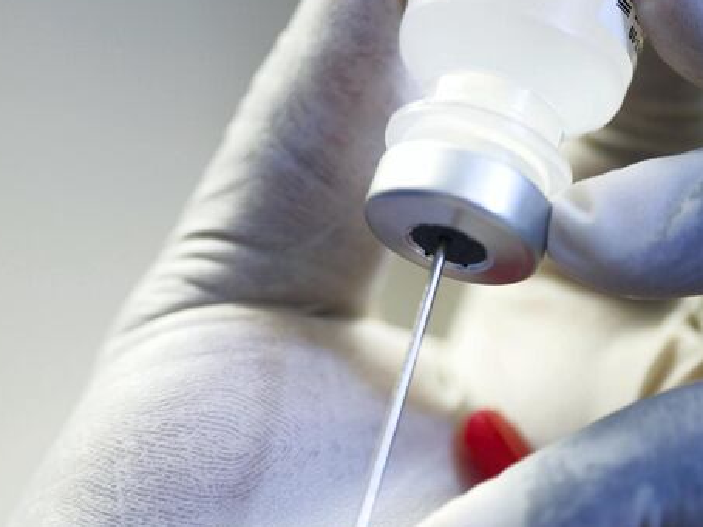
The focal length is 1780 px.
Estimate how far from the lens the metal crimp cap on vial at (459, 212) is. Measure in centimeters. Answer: 18.8
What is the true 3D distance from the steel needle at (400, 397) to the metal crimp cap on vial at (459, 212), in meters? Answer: 0.022
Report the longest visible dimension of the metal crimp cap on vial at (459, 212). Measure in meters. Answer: 0.020
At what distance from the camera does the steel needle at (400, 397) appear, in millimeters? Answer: 195
